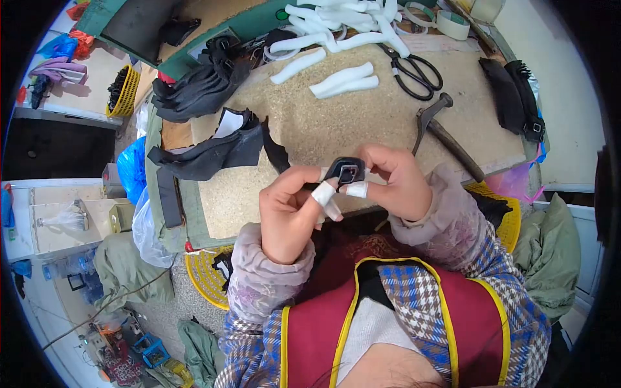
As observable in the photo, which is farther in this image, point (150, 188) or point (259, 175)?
point (150, 188)

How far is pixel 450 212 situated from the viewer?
164mm

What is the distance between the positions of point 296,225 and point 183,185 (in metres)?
0.361

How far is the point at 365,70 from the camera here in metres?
0.292

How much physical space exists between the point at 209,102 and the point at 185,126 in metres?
0.155

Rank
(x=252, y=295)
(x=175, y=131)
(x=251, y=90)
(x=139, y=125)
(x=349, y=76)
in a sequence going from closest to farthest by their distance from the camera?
(x=252, y=295)
(x=349, y=76)
(x=251, y=90)
(x=175, y=131)
(x=139, y=125)

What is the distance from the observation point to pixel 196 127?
0.376 metres

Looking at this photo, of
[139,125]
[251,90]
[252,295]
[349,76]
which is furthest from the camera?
[139,125]

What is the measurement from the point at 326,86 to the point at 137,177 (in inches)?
33.87

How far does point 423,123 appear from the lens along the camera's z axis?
0.275 metres

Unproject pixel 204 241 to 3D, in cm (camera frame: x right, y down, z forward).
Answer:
(-23.7, 10.7, 40.8)

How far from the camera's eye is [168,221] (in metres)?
0.413

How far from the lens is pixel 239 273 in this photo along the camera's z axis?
0.649 ft

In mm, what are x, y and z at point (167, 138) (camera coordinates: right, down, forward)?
(-382, -154, 430)

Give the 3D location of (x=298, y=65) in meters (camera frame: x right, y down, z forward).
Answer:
(-0.016, -0.252, 0.329)

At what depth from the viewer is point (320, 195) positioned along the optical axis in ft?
0.649

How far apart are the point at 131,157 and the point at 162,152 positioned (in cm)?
64.7

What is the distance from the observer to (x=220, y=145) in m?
0.327

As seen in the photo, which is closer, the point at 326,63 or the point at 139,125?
the point at 326,63

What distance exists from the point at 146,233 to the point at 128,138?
1786 millimetres

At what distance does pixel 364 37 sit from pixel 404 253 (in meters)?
0.403

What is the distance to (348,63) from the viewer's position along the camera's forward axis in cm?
31.4

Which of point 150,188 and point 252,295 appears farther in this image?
point 150,188
